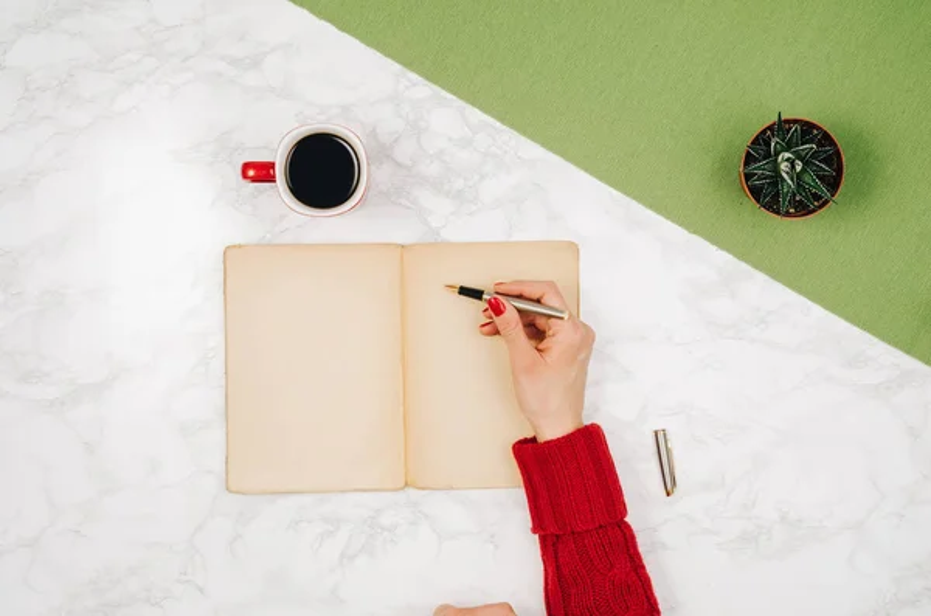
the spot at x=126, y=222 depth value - 1010 mm.
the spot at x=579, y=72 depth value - 1020 mm.
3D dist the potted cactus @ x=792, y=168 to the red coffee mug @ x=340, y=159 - 390 mm.
